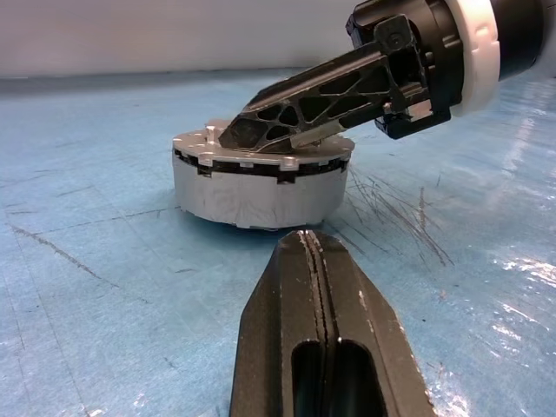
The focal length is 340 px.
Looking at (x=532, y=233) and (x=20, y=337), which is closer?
(x=20, y=337)

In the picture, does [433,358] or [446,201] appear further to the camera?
[446,201]

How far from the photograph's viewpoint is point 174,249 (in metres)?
0.167

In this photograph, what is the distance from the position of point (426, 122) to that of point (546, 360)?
0.102 metres

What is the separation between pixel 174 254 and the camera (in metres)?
0.164

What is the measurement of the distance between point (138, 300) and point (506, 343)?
146 mm

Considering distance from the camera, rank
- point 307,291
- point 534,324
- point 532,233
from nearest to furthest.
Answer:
point 307,291 < point 534,324 < point 532,233

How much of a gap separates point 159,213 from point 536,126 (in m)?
0.451

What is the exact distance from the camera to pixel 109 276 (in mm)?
148

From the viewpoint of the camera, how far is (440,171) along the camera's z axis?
272 millimetres

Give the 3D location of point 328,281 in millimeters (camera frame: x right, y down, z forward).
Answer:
(11, 15, 73)

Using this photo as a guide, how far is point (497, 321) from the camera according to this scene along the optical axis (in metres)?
0.141

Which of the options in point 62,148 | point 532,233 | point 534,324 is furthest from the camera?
point 62,148

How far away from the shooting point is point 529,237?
0.645ft

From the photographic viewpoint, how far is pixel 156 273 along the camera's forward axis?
15.2cm

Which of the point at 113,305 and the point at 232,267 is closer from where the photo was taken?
the point at 113,305

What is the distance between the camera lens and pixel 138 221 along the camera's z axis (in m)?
0.185

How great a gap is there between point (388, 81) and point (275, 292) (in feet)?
0.315

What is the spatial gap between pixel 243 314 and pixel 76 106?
1.242ft

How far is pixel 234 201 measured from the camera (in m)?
0.161

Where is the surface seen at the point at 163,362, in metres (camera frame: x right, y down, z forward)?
(-0.038, 0.052, 0.116)

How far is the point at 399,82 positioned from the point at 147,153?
0.657 ft

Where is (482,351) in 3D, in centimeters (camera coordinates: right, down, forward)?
(7.8, 5.3, 12.7)
